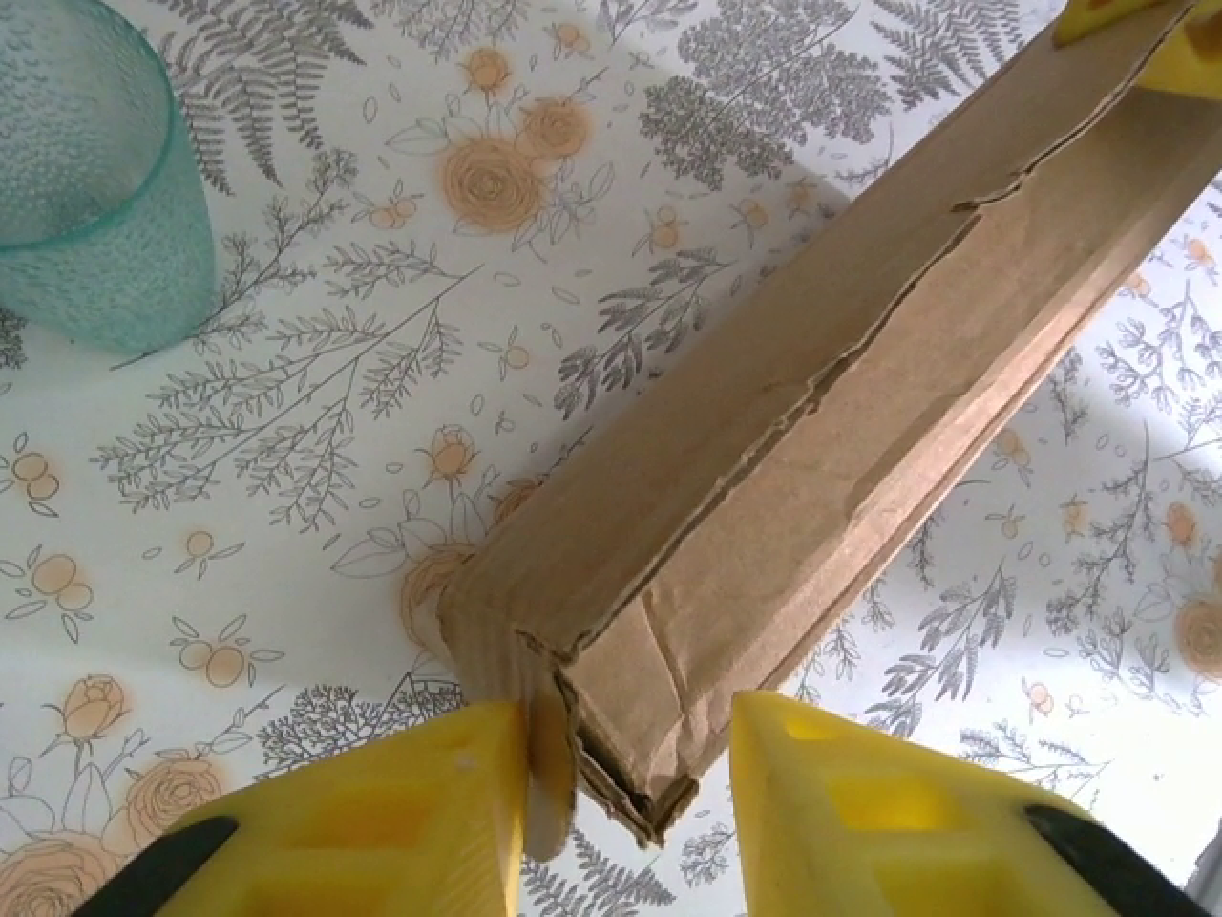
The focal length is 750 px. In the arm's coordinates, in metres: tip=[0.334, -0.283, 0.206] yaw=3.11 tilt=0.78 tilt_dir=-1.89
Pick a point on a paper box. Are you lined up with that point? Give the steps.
Paper box: pixel (673, 574)
Going straight down, the gripper lands at: (586, 721)
Offset right in the picture ≈ 0.014 m
Offset up in the picture ≈ 0.023 m
Picture right, in the arm's axes = (cos(yaw), sin(yaw)) = (cos(3.11), sin(3.11)) = (-1.000, 0.032)
Picture up, in the arm's axes = (-sin(yaw), cos(yaw)) = (-0.032, -1.000)
Move = offset right · picture right + offset up · picture up = 0.014 · (-1.000, 0.032) + 0.023 · (-0.032, -1.000) = (-0.015, -0.023) m
Target = tip + move = (0.334, -0.283) + (-0.015, -0.023) = (0.319, -0.306) m
Distance to move = √((-0.015)² + (-0.023)²) = 0.027 m
Lined up (within 0.02 m)? 0.027 ≥ 0.02, so no
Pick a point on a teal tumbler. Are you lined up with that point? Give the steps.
Teal tumbler: pixel (107, 256)
Going straight down, the gripper lands at: (586, 721)
Offset right in the picture ≈ -0.110 m
Offset up in the picture ≈ 0.111 m
Picture right, in the arm's axes = (cos(yaw), sin(yaw)) = (cos(3.11), sin(3.11)) = (-1.000, 0.032)
Picture up, in the arm's axes = (-sin(yaw), cos(yaw)) = (-0.032, -1.000)
Move = offset right · picture right + offset up · picture up = -0.110 · (-1.000, 0.032) + 0.111 · (-0.032, -1.000) = (0.106, -0.115) m
Target = tip + move = (0.334, -0.283) + (0.106, -0.115) = (0.440, -0.398) m
Distance to move = √(0.106² + (-0.115)²) = 0.156 m
Lined up (within 0.02 m)? 0.156 ≥ 0.02, so no
